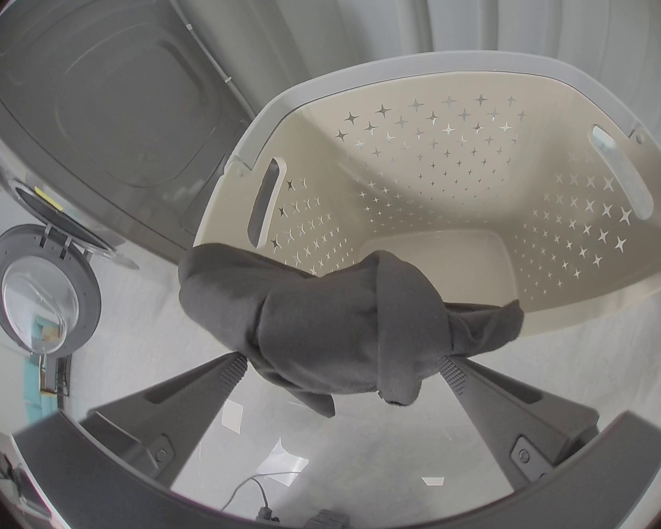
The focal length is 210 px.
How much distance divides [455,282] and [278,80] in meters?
0.697

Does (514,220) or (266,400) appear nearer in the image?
(514,220)

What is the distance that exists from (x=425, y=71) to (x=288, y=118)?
0.561 ft

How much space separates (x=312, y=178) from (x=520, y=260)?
0.406 metres

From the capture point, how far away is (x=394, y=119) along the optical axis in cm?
21.7

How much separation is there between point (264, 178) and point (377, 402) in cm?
41.7

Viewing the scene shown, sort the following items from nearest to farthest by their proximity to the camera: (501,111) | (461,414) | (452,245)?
(501,111) < (461,414) < (452,245)

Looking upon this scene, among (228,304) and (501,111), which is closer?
(228,304)

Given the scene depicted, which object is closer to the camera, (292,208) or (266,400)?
(292,208)

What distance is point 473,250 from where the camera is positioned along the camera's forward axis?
37.6 centimetres

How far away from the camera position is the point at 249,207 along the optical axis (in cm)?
18.0

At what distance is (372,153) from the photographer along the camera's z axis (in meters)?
0.270

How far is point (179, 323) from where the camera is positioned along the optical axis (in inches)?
25.25

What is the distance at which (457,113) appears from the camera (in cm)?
18.8

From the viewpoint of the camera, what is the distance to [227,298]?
99 millimetres

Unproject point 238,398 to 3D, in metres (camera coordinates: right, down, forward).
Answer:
(-0.236, 0.344, 0.454)

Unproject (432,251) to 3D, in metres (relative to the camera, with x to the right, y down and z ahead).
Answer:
(0.218, -0.026, 0.411)

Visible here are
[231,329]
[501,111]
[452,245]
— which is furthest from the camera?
[452,245]

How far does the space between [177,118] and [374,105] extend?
331mm

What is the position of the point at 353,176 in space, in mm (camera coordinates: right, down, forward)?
(37, -142, 312)

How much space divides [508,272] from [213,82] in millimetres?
734

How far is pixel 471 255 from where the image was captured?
376 mm

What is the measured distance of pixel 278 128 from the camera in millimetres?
208
